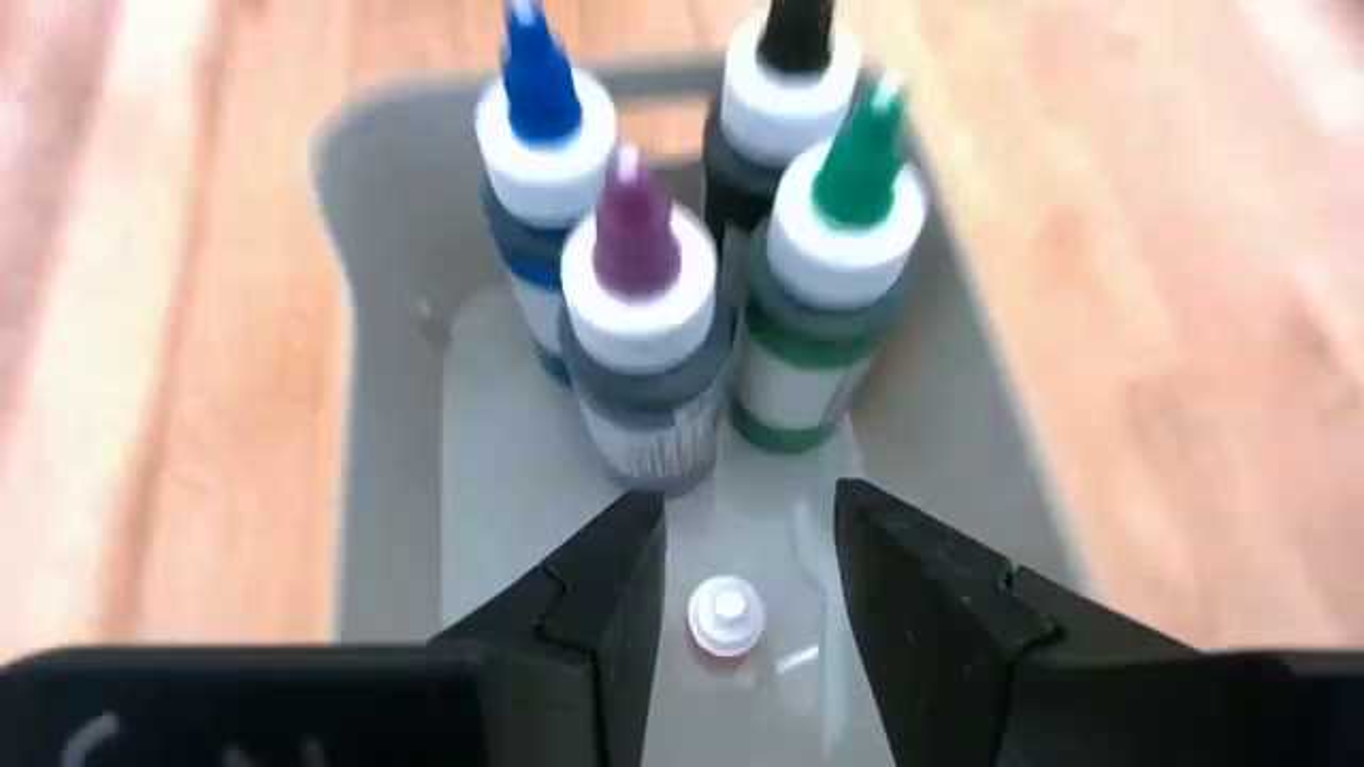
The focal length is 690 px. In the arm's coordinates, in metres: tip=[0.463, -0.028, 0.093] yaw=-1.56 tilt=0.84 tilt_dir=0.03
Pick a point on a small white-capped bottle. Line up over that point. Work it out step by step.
Small white-capped bottle: at (725, 618)
Spot straight below the gripper: (730, 600)
Offset right in the picture ≈ -0.001 m
Offset up in the picture ≈ -0.005 m
Picture right, in the arm's axes = (cos(yaw), sin(yaw)) = (cos(-1.56), sin(-1.56)) = (0.011, -1.000)
Picture up, in the arm's axes = (-sin(yaw), cos(yaw)) = (1.000, 0.011)
Move = offset right × picture right + offset up × picture up = -0.001 × (0.011, -1.000) + (-0.005) × (1.000, 0.011) = (-0.005, 0.001) m
New position = tip + move = (0.463, -0.028) + (-0.005, 0.001) = (0.458, -0.027) m
Distance to move = √((-0.005)² + 0.001²) = 0.005 m
Lined up already (within 0.02 m)? 0.005 < 0.02, so yes
